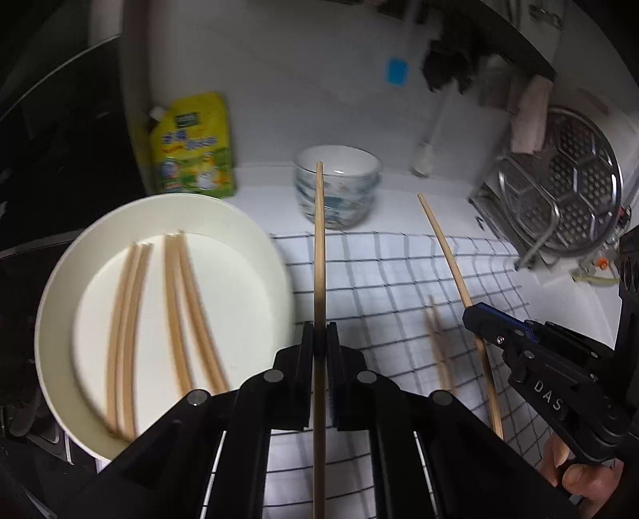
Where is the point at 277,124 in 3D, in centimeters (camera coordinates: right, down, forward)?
(-6.5, -22.3, 33.0)

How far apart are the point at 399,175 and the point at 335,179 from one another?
0.23m

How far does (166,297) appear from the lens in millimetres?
229

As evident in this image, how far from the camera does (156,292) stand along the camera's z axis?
0.23 metres

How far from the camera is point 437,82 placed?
22.9cm

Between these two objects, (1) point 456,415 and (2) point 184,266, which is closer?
(1) point 456,415

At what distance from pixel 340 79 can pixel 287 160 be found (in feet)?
0.54

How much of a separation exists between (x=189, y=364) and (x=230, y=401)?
0.16 meters

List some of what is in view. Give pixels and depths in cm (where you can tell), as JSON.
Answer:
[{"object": "white bowl", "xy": [60, 288]}, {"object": "checked cloth", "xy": [383, 272], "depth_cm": 32.9}]

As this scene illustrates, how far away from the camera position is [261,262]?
9.83 inches

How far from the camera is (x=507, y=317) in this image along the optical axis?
130 millimetres

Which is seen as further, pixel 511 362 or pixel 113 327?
pixel 113 327

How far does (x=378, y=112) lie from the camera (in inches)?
13.30

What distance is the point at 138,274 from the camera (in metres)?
0.24

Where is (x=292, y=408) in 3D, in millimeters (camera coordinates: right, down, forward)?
(-9, 46, 71)

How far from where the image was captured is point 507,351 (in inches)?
4.10

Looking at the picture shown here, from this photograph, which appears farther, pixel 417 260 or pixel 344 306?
pixel 417 260

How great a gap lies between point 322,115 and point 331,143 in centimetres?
5.4
